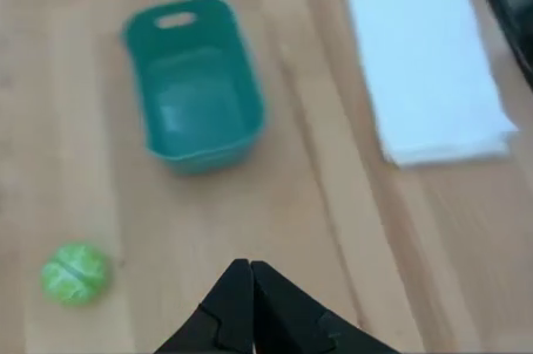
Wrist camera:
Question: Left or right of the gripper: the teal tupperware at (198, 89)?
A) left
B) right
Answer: A

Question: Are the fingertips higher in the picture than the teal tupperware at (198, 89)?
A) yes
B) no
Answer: B

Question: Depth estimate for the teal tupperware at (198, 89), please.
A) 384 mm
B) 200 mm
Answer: A

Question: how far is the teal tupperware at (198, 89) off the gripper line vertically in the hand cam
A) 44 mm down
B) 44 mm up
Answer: B

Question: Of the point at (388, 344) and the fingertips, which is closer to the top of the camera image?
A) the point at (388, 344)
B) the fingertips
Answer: B

